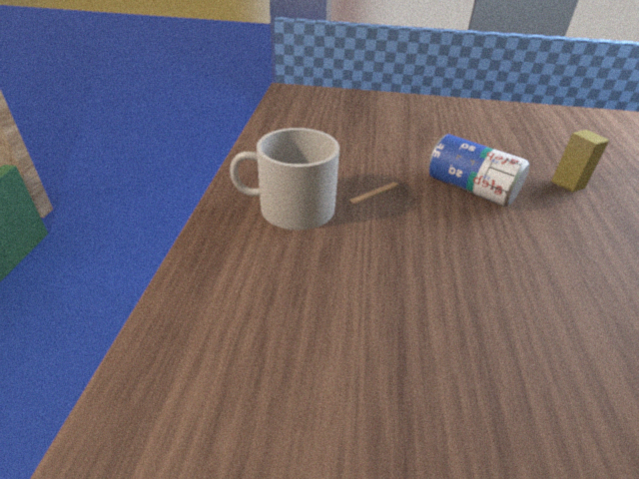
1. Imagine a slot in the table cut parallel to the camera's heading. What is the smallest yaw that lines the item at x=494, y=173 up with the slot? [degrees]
52 degrees
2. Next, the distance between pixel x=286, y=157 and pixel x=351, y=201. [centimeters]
10.7 cm
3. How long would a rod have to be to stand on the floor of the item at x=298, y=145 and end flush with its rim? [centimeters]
8.9 cm
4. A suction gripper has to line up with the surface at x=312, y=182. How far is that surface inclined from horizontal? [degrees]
90 degrees
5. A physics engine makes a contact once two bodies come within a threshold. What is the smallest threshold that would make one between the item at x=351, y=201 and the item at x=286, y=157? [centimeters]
2.3 cm
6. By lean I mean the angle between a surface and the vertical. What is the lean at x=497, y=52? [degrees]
0 degrees
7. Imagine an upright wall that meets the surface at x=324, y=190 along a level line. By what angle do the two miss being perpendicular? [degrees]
90 degrees
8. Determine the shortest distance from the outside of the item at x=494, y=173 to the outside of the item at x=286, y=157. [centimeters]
15.0 cm
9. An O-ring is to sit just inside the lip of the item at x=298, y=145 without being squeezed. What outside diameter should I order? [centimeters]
9.1 cm
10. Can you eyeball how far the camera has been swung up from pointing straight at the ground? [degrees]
51 degrees
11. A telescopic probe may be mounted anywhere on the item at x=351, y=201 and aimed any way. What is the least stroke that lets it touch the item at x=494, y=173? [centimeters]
4.8 cm
